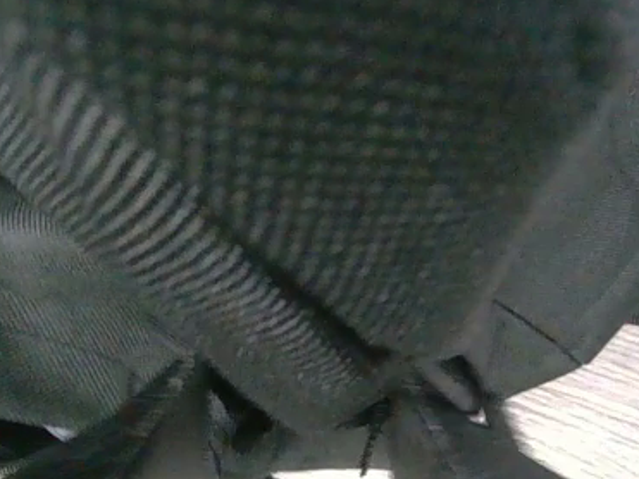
In camera coordinates, the spot at 379,73 has a depth of 7.6 cm.
The spot at 186,236 sits 8.5 cm from the camera.
The actual distance between the spot at 631,281 and the spot at 384,309 is close to 17.3 cm.
From where the picture was taken, the spot at 97,472 is about 8.6 cm away.
